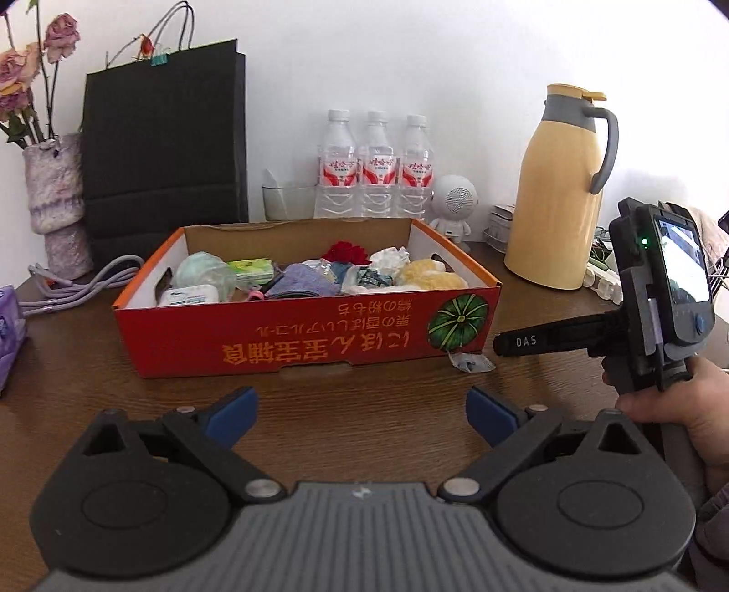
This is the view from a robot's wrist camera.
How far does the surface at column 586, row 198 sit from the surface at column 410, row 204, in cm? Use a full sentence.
The real-world distance between the surface at column 410, row 204 and the surface at column 586, row 198 is approximately 28.0cm.
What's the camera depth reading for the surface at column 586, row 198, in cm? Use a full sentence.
Along the camera's viewing axis, the surface at column 586, row 198 is 39.1cm out.
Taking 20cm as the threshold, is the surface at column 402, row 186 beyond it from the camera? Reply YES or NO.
YES
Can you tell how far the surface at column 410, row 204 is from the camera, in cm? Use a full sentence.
The estimated depth of the surface at column 410, row 204 from the camera is 53.3cm.
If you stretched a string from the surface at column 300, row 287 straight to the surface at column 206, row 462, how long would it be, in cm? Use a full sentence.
From the surface at column 300, row 287 to the surface at column 206, row 462 it is 31.7cm.
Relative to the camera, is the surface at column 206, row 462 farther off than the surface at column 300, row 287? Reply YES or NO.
NO
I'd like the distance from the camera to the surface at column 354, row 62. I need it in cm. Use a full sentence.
The surface at column 354, row 62 appears at a camera distance of 45.1cm.
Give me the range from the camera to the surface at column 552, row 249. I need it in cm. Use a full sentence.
In this image, the depth of the surface at column 552, row 249 is roughly 44.0cm.
